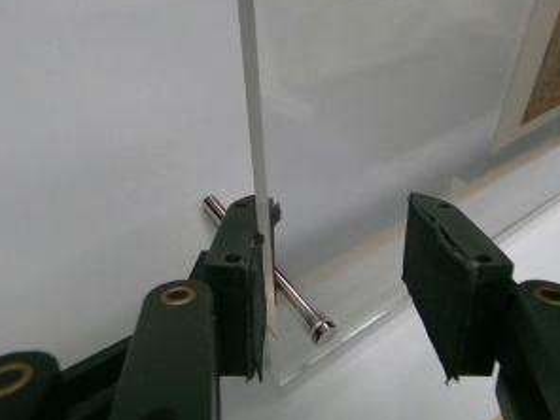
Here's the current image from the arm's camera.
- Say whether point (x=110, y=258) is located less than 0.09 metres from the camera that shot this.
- No
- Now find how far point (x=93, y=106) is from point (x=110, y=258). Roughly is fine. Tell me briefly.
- Best guess: 0.07 metres.
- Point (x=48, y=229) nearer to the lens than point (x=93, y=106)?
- Yes
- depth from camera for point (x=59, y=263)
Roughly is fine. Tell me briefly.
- Approximately 0.14 metres.
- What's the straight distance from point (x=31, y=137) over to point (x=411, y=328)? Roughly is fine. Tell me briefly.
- The distance is about 0.16 metres.
